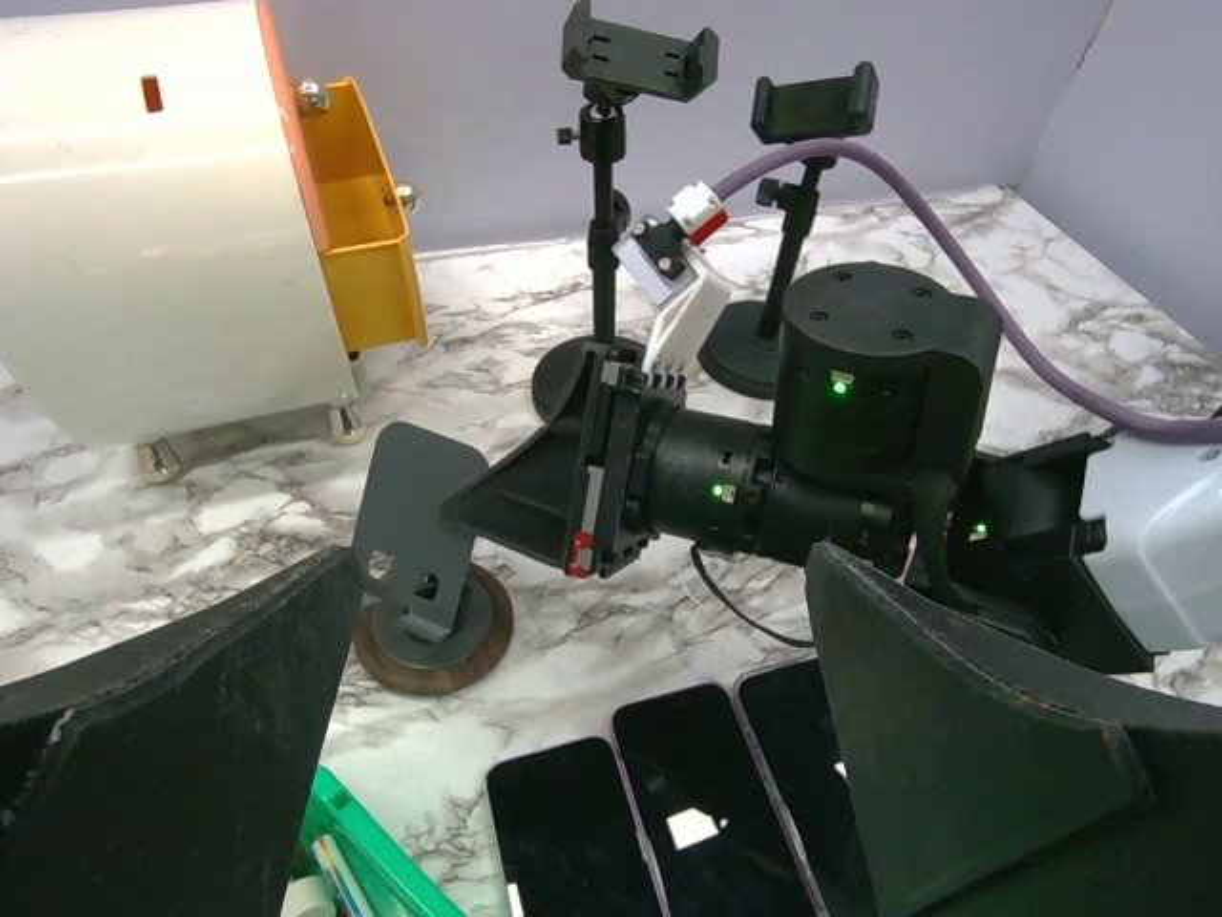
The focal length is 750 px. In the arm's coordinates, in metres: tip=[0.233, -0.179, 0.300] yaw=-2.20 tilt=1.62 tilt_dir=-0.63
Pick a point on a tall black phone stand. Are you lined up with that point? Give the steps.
Tall black phone stand: pixel (837, 106)
Going straight down, the gripper lands at: (555, 905)
Offset right in the image ≈ 0.145 m
Offset up in the image ≈ 0.377 m
Image right, in the arm's axes = (cos(yaw), sin(yaw)) = (cos(-2.20), sin(-2.20)) = (-0.589, -0.808)
Image up, in the arm's axes = (-sin(yaw), cos(yaw)) = (0.808, -0.589)
Move = offset right · image right + offset up · image up = 0.145 · (-0.589, -0.808) + 0.377 · (0.808, -0.589) = (0.219, -0.339) m
New position = tip + move = (0.233, -0.179) + (0.219, -0.339) = (0.452, -0.518) m
Length of the move = √(0.219² + (-0.339)²) = 0.404 m
Lined up (within 0.02 m)? 0.404 ≥ 0.02, so no
